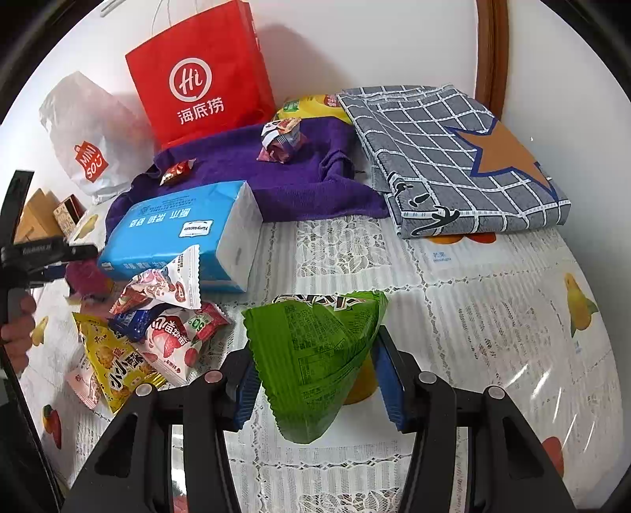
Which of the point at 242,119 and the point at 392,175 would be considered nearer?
the point at 392,175

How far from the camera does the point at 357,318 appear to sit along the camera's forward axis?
3.80 inches

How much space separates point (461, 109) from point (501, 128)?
72 mm

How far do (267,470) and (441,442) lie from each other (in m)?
0.12

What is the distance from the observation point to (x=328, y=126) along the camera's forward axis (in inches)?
12.47

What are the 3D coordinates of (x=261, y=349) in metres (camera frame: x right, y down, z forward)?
(-0.017, 0.023, 0.065)

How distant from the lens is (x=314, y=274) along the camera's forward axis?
0.632 feet

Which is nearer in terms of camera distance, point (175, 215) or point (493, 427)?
point (493, 427)

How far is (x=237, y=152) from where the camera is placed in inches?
13.67

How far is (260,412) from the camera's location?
12.9 centimetres

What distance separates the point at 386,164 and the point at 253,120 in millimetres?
263

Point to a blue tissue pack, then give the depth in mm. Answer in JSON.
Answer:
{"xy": [182, 237], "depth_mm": 154}

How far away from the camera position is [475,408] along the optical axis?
5.9cm

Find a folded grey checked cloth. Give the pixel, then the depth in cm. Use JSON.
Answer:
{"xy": [454, 158], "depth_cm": 24.5}

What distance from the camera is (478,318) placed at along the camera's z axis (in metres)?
0.15

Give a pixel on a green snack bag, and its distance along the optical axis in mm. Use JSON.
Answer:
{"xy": [316, 355], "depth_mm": 72}

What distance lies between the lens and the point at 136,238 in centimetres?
16.4

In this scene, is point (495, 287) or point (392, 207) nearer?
point (495, 287)

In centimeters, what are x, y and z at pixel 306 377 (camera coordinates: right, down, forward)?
(-0.4, 3.4, 7.1)

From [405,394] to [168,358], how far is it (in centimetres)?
15.6
